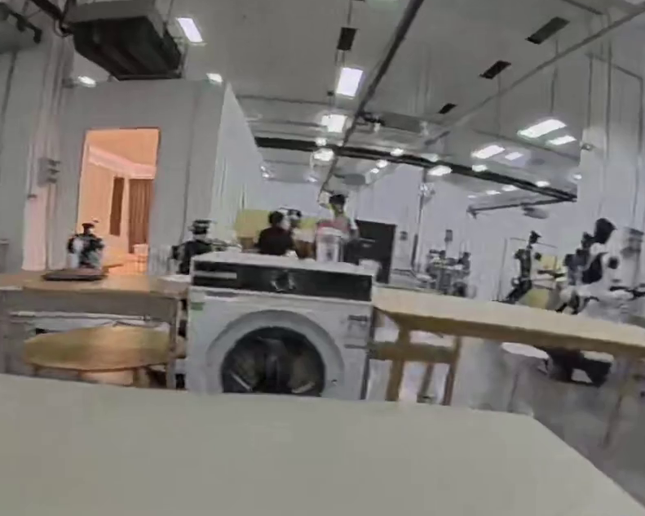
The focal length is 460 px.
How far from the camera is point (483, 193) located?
735.8cm

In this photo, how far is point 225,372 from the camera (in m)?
1.468

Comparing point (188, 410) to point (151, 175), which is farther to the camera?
point (151, 175)

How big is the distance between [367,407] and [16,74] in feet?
21.817

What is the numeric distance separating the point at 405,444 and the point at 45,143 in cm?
649.6

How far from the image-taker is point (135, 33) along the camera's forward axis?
484.9cm

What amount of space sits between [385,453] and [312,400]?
29.2 centimetres

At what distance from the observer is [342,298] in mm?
1460

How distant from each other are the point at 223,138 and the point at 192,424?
6204 mm

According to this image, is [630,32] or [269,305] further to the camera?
[630,32]

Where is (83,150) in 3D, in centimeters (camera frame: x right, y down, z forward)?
(-333.8, -168.3, 606.0)

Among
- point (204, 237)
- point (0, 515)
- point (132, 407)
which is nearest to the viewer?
point (0, 515)

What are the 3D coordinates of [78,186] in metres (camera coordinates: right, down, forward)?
(-3.404, -1.167, 6.054)

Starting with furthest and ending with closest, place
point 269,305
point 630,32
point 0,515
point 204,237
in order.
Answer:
1. point 630,32
2. point 204,237
3. point 269,305
4. point 0,515

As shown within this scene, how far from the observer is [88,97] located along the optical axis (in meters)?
6.032

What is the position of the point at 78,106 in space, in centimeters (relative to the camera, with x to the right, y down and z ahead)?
(-343.0, -235.3, 601.4)

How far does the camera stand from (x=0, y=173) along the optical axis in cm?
523.1

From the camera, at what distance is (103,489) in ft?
1.753

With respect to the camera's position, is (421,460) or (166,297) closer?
(421,460)

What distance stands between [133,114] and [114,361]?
544.8 cm

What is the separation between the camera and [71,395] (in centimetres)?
88.9

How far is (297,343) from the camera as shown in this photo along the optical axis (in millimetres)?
1487

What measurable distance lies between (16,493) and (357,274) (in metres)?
1.150
